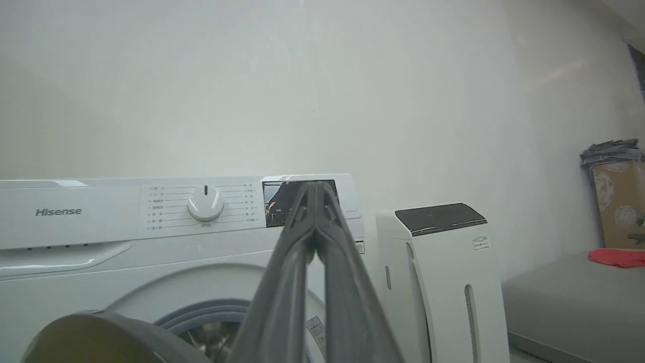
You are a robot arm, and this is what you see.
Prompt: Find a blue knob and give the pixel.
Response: Not found.

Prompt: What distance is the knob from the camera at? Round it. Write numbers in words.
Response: Forty-one centimetres.

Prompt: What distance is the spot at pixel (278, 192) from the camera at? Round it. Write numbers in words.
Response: Forty-seven centimetres.

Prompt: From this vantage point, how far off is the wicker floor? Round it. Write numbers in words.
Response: Can't see any wicker floor.

